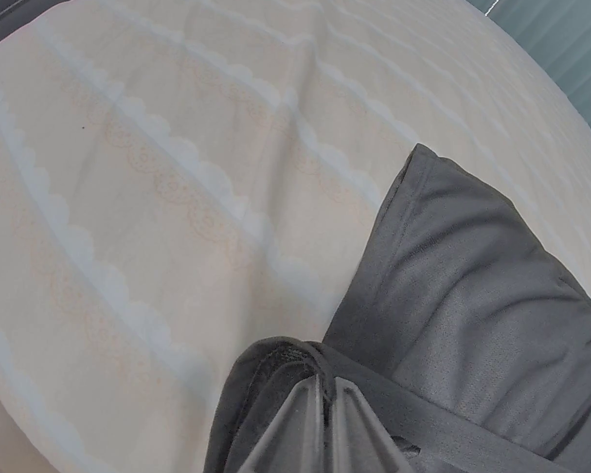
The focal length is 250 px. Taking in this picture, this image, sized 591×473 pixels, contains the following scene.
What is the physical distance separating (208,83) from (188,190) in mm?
91

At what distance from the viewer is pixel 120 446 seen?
84 millimetres

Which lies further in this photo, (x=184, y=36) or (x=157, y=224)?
(x=184, y=36)

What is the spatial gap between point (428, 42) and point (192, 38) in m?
0.33

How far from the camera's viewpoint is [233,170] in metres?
0.14

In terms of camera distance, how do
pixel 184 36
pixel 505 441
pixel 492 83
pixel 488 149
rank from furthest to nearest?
pixel 492 83, pixel 488 149, pixel 184 36, pixel 505 441

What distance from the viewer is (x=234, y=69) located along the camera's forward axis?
0.580 ft

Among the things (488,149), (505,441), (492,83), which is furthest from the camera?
(492,83)

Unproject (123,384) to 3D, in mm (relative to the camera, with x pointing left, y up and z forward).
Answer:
(83, -67, 96)

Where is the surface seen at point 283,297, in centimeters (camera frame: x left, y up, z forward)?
(0.6, -3.1, 12.7)

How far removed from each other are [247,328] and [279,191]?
0.08m

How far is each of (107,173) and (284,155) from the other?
0.11 metres

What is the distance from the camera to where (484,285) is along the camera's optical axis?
14.5 centimetres

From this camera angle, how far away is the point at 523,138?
10.35 inches

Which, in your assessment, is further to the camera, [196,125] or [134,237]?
[196,125]

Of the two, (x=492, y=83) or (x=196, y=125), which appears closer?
(x=196, y=125)

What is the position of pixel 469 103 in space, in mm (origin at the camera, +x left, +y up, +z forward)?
(-208, 169, 249)

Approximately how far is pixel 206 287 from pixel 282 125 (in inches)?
4.44

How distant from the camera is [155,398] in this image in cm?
9.7

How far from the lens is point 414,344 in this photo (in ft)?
0.40

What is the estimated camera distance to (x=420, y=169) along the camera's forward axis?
16.8 cm

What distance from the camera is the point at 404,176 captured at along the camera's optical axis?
17.1cm

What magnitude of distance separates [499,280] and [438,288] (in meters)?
0.06
